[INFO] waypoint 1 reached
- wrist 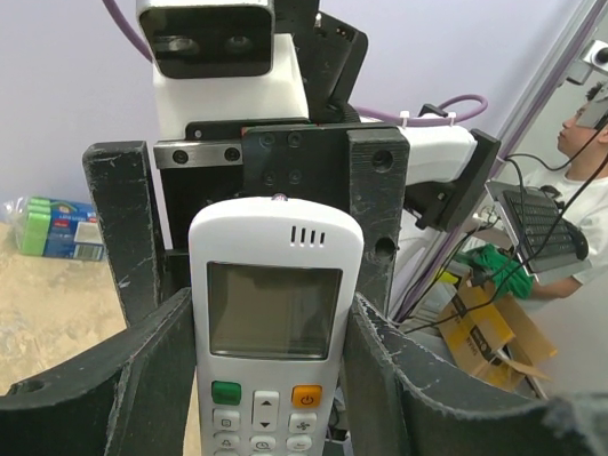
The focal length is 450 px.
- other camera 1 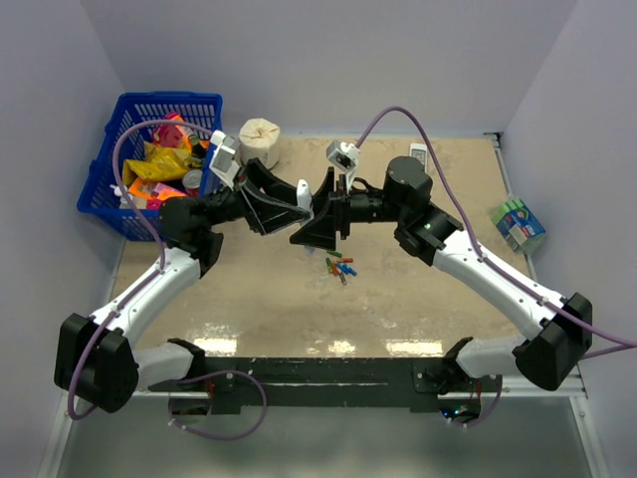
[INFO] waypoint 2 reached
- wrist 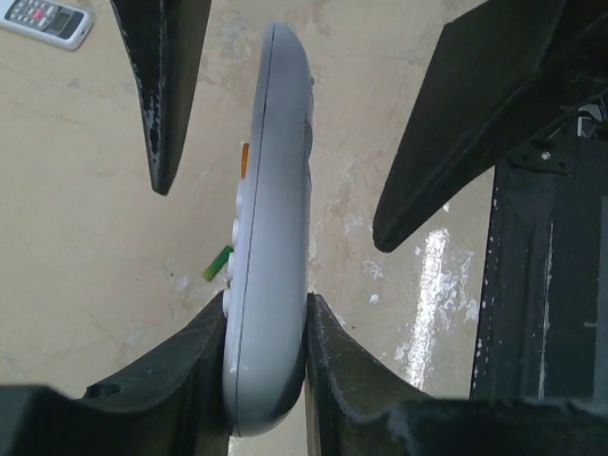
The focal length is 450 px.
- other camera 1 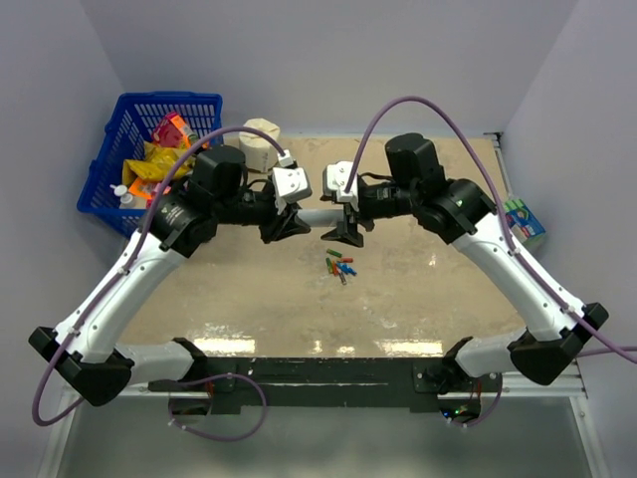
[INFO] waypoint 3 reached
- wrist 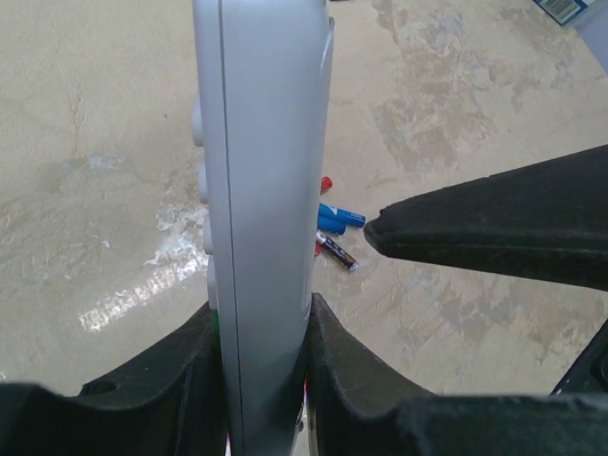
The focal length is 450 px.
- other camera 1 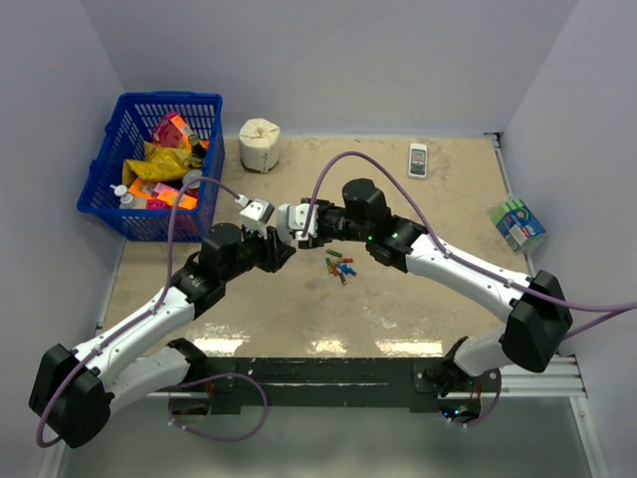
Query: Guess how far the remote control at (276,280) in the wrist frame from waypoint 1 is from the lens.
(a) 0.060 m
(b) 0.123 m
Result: (b)
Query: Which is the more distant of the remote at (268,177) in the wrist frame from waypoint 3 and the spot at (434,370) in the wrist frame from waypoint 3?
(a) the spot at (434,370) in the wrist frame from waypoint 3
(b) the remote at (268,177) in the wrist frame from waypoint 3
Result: (a)
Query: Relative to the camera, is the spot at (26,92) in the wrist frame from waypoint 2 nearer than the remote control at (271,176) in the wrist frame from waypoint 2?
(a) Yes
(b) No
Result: (b)
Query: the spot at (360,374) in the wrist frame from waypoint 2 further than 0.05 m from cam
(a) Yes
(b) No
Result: (a)
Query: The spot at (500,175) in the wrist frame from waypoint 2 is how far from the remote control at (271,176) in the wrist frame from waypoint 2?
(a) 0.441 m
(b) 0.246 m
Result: (a)
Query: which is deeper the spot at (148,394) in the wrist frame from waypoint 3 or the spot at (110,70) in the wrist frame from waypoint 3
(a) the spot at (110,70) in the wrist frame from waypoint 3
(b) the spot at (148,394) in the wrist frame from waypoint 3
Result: (a)
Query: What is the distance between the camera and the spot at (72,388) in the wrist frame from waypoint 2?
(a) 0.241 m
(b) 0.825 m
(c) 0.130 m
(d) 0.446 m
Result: (d)
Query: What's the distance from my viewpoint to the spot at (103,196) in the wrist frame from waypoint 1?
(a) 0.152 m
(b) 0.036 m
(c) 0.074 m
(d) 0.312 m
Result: (a)
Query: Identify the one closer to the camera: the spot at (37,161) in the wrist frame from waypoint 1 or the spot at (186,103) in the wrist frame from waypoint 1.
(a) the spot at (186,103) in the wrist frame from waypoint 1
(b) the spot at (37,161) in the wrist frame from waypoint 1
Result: (a)
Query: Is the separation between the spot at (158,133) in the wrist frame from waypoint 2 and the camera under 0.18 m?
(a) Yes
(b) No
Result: (a)
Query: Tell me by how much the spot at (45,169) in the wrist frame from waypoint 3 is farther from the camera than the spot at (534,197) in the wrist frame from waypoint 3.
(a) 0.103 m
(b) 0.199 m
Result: (b)
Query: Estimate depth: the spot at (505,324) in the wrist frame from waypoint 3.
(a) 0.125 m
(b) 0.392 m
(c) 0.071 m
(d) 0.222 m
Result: (b)
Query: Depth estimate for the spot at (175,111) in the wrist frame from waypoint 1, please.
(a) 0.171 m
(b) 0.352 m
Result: (a)
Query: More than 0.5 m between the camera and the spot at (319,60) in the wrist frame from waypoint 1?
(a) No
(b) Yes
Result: (a)
